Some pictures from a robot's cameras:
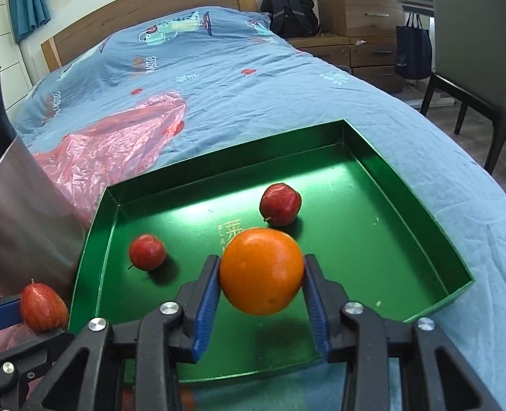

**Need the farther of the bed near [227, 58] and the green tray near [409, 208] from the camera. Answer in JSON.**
{"estimate": "bed"}

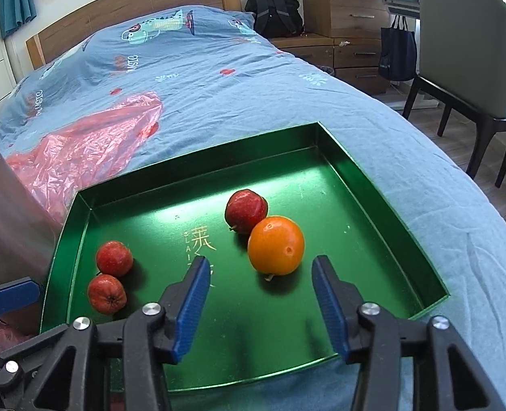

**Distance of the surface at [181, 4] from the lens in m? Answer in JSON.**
{"estimate_m": 1.121}

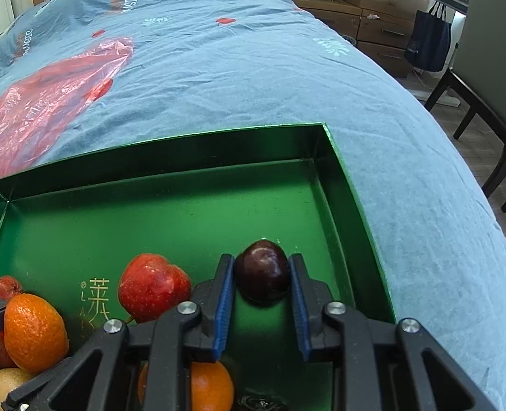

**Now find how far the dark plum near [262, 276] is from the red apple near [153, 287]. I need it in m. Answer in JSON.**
{"estimate_m": 0.047}

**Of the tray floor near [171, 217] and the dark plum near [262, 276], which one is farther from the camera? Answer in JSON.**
{"estimate": "tray floor"}

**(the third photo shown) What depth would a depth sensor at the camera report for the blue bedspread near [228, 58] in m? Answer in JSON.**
{"estimate_m": 0.266}

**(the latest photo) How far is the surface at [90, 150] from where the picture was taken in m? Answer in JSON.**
{"estimate_m": 0.181}

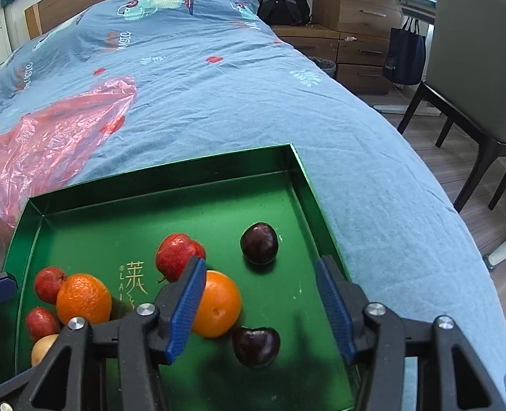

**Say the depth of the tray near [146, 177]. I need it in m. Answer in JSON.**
{"estimate_m": 0.213}

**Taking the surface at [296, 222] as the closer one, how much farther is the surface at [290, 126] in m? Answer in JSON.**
{"estimate_m": 0.085}

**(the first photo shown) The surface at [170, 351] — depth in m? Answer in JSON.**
{"estimate_m": 0.065}

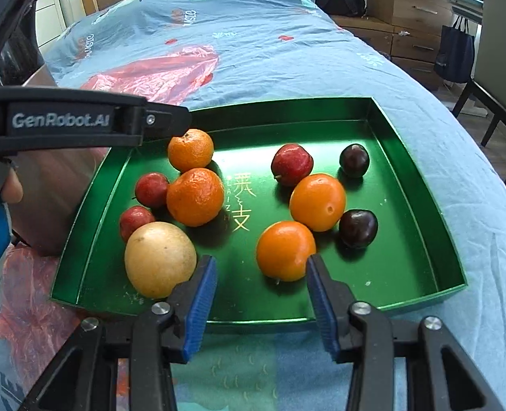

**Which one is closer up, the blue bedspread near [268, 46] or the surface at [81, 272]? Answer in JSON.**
{"estimate": "surface at [81, 272]"}

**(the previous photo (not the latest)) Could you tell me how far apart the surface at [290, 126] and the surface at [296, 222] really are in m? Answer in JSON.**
{"estimate_m": 0.137}

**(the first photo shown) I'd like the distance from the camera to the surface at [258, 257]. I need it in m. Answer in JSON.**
{"estimate_m": 0.098}

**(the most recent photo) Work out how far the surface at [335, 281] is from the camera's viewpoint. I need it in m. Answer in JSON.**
{"estimate_m": 0.094}

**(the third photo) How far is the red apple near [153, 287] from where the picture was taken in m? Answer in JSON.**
{"estimate_m": 0.094}

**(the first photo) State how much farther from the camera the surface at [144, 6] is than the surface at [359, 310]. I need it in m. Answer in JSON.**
{"estimate_m": 1.005}

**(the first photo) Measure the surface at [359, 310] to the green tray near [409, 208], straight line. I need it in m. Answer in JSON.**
{"estimate_m": 0.139}

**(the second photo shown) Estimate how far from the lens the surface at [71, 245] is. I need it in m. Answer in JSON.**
{"estimate_m": 0.210}

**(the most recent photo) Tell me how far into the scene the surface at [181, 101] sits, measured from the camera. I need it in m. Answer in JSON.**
{"estimate_m": 0.322}

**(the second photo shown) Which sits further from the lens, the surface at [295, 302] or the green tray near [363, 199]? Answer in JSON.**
{"estimate": "green tray near [363, 199]"}

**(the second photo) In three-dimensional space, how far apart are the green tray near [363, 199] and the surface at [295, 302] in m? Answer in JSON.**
{"estimate_m": 0.104}

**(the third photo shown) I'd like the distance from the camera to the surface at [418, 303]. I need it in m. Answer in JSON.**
{"estimate_m": 0.104}

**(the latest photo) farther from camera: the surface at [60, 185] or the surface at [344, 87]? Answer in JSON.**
{"estimate": "surface at [344, 87]"}

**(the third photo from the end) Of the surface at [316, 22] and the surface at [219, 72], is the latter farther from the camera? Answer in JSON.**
{"estimate": false}

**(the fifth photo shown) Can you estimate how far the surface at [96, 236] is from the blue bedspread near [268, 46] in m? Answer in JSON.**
{"estimate_m": 0.499}

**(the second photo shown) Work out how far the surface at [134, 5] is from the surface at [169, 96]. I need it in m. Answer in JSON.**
{"estimate_m": 1.274}

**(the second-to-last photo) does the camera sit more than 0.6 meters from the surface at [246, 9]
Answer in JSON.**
{"estimate": true}

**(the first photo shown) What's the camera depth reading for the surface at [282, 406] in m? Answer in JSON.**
{"estimate_m": 0.116}

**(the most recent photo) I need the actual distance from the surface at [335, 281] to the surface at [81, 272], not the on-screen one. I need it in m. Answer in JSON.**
{"estimate_m": 0.205}

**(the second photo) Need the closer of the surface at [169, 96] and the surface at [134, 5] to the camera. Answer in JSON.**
{"estimate": "surface at [169, 96]"}

